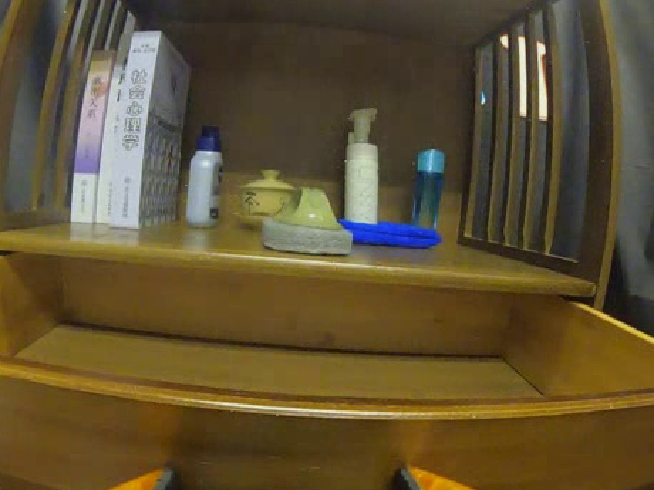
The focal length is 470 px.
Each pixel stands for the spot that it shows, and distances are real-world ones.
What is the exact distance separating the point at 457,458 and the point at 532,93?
514 millimetres

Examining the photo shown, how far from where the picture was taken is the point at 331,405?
13.6 cm

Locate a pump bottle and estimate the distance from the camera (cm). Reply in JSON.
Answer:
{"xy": [360, 169], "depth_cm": 60.4}

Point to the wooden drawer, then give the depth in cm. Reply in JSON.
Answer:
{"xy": [276, 419], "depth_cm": 13.2}

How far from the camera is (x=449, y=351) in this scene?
0.48 metres

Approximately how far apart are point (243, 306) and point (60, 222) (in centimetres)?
24.1

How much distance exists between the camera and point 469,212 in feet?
2.27

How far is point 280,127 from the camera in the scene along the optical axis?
0.67 meters

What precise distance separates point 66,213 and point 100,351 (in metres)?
0.21

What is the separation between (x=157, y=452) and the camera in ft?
0.43

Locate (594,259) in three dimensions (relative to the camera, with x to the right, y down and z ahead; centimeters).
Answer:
(24.6, 1.0, 37.7)

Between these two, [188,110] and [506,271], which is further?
[188,110]

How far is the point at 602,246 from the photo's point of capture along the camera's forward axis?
1.212 ft

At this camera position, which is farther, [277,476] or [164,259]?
[164,259]

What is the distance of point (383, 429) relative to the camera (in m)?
0.14

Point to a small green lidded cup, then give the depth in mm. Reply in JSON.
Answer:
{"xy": [267, 195], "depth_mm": 557}

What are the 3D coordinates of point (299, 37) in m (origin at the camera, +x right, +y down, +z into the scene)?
(-0.036, -0.372, 0.660)

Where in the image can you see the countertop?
[486, 266]

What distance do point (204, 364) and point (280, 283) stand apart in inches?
4.51

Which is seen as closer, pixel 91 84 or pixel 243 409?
pixel 243 409

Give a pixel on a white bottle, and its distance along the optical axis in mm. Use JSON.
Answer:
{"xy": [206, 178], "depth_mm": 536}

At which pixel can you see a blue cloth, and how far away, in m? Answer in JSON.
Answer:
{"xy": [390, 235], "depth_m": 0.534}

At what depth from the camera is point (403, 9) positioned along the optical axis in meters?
0.56
